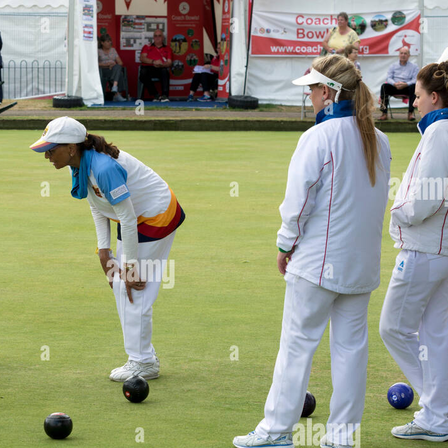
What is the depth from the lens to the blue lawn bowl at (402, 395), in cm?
591.8
